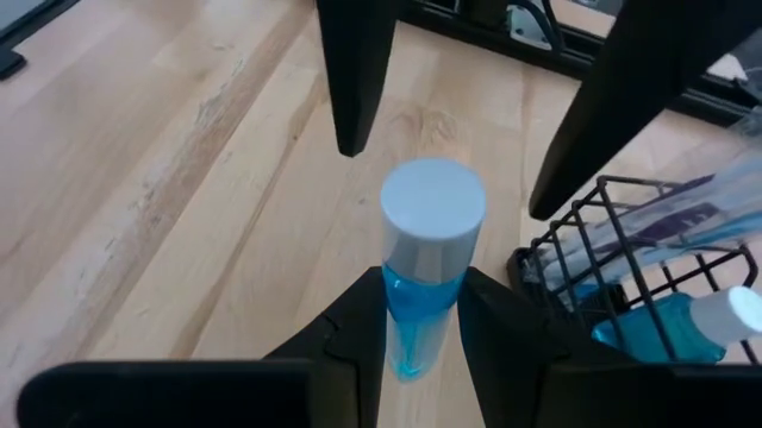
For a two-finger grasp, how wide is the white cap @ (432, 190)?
2 centimetres.
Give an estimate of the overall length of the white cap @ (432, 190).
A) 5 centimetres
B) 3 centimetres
B
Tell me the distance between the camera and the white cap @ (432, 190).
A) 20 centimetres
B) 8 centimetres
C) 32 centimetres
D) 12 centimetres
B
